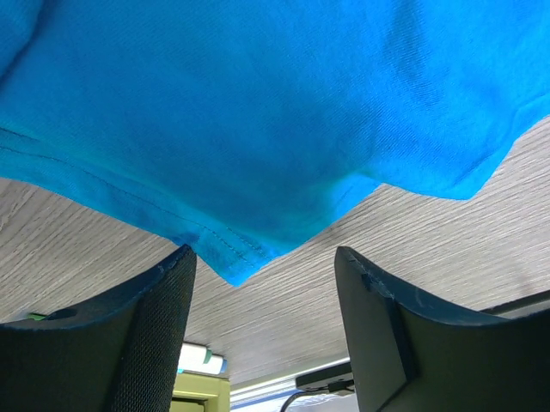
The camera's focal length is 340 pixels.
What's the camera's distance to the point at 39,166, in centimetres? around 10.4 centimetres
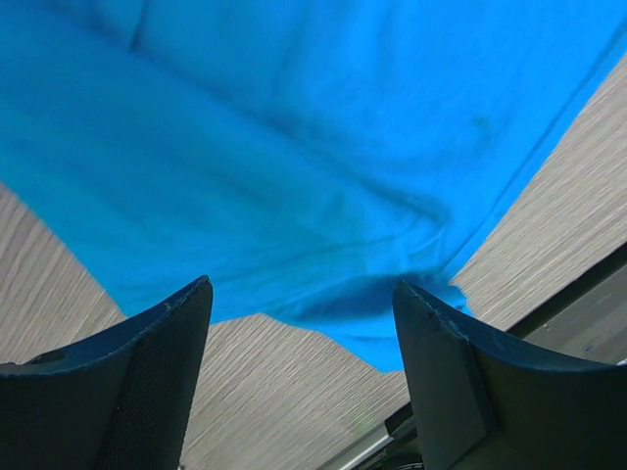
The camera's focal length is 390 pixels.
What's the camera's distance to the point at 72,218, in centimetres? around 16.6 centimetres
